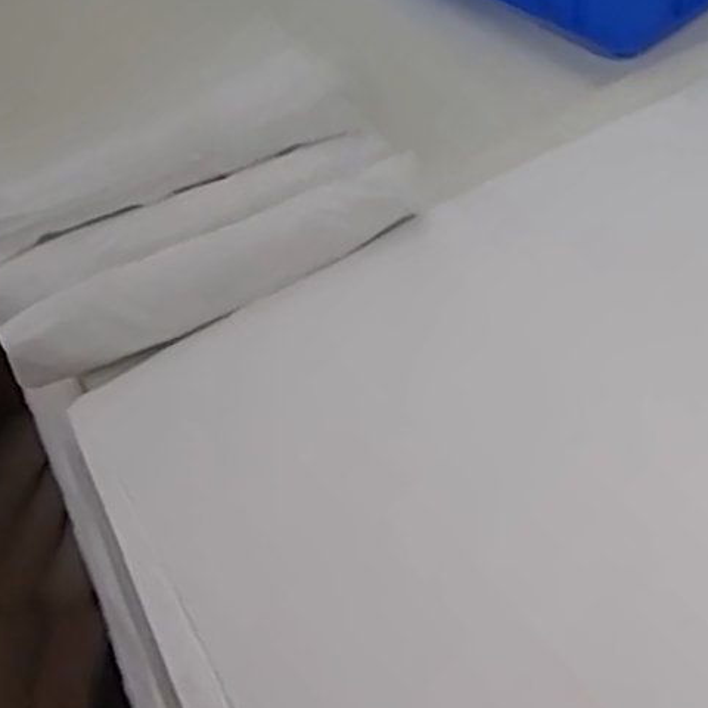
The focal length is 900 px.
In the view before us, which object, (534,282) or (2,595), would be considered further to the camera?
(2,595)

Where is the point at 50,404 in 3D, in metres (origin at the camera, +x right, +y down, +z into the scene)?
(-0.184, 0.029, 0.577)

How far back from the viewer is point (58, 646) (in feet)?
4.161

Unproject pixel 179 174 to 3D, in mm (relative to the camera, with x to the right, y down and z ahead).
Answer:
(-122, -127, 634)

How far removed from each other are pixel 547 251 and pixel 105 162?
32.4 centimetres

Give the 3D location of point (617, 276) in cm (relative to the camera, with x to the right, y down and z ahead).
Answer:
(19.8, -5.8, 66.6)

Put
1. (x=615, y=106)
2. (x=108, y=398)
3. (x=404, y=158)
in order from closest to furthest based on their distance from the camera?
(x=108, y=398)
(x=404, y=158)
(x=615, y=106)

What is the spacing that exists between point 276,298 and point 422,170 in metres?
0.138

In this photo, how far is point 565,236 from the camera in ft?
2.165

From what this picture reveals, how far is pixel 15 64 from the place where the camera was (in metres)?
1.098

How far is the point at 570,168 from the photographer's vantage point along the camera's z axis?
0.664m

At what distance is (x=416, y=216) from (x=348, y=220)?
5.7 centimetres

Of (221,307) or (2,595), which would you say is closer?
(221,307)

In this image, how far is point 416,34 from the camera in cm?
92.7

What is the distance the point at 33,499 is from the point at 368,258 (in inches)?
31.49

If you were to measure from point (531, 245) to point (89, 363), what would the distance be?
31.3cm

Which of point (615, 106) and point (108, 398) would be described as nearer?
point (108, 398)

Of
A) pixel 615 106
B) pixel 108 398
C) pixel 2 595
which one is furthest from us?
pixel 2 595

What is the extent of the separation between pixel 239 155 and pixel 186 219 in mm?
59

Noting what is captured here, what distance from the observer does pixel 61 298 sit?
0.553 meters

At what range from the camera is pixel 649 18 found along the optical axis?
2.587 ft

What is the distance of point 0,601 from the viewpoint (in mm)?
1253

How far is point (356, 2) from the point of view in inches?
35.88
